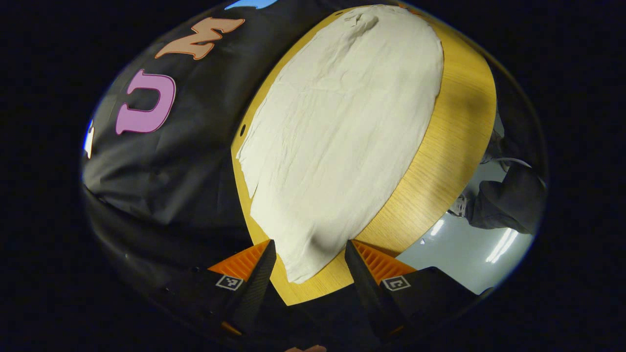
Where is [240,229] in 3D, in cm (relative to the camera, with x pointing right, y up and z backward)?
(-37.5, -29.4, -71.4)

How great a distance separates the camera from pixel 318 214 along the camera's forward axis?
0.584 feet

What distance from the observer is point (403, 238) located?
0.357 ft

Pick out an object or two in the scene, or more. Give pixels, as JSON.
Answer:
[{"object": "wooden worktop", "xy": [455, 146]}]

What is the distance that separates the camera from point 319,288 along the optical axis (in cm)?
15.8

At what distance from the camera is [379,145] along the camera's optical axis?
13.9 cm

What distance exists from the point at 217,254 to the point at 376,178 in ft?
2.187

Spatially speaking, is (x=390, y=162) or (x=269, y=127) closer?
(x=390, y=162)

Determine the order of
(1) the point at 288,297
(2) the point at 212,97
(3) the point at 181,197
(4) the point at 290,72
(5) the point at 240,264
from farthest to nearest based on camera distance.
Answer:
1. (3) the point at 181,197
2. (2) the point at 212,97
3. (4) the point at 290,72
4. (1) the point at 288,297
5. (5) the point at 240,264

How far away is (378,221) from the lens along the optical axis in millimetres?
130

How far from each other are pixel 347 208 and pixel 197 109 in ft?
2.173

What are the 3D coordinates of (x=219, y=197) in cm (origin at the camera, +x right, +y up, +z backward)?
(-44.8, -10.0, -64.9)

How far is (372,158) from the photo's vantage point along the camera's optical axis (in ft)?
0.467

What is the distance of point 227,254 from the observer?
511 mm

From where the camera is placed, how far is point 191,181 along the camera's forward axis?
0.545 meters

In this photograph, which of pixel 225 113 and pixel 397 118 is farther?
pixel 225 113

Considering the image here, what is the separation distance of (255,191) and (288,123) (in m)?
0.169

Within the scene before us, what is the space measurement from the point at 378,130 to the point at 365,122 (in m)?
0.020
